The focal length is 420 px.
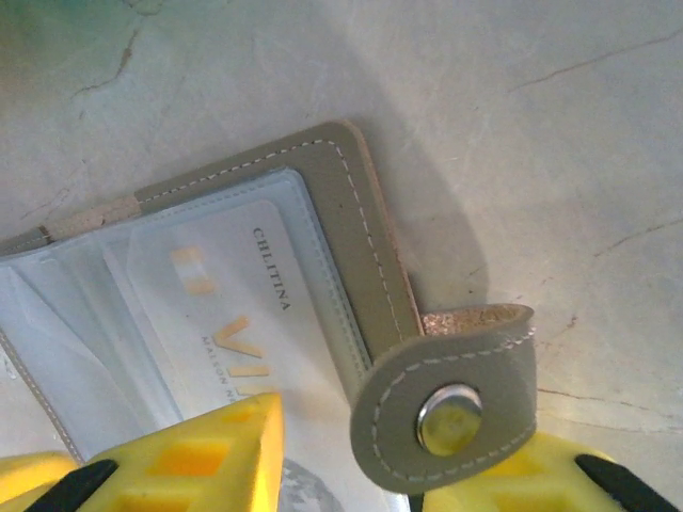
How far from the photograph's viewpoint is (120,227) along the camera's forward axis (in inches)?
4.33

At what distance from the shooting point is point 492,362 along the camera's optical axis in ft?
0.20

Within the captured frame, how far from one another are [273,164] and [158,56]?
34mm

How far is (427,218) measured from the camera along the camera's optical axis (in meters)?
0.08

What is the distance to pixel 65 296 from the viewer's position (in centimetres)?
12.9

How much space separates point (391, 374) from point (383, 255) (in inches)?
1.04

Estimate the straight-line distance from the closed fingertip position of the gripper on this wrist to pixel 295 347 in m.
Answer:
0.02

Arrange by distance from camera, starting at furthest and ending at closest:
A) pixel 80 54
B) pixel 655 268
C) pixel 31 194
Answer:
pixel 31 194 > pixel 80 54 > pixel 655 268

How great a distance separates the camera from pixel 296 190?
0.08 metres

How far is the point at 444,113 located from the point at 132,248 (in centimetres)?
8.6

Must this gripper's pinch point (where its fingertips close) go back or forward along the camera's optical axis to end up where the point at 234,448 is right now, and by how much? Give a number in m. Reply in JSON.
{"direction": "back", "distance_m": 0.026}

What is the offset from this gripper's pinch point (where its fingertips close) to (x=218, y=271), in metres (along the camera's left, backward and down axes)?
(0.029, -0.006, -0.032)

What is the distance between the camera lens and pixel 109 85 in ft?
0.32

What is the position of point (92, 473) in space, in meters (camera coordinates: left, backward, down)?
(0.036, -0.060, 0.031)

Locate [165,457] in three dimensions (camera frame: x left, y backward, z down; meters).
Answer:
(0.028, -0.067, 0.032)

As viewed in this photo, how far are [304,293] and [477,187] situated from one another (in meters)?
0.04

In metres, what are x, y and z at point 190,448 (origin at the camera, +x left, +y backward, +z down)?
(0.025, -0.070, 0.032)

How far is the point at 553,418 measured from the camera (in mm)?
80

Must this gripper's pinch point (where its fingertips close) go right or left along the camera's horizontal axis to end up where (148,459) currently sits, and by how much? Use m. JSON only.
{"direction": "left", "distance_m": 0.031}

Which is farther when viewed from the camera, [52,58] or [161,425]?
[161,425]

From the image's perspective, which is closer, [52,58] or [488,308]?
[488,308]

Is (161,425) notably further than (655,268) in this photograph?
Yes

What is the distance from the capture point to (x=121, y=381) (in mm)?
132

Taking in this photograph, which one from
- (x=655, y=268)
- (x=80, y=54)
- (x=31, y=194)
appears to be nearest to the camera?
(x=655, y=268)

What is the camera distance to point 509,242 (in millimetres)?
71

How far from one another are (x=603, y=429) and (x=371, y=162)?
6.5 cm

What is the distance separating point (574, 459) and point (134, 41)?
0.11 m
